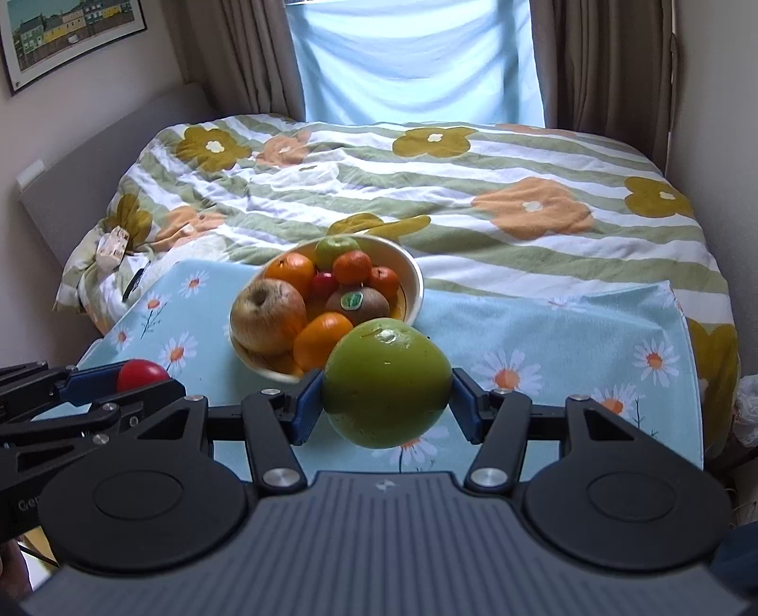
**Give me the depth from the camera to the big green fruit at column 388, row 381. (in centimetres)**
11.5 cm from the camera.

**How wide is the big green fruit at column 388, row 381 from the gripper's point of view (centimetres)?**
4.6 cm or so.

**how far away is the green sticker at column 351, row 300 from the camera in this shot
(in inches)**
Estimated at 12.7 in.

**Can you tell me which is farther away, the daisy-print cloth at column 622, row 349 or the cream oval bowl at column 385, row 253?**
The cream oval bowl is the more distant one.

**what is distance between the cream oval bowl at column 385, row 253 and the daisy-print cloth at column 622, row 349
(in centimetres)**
Just about 26.9 cm.

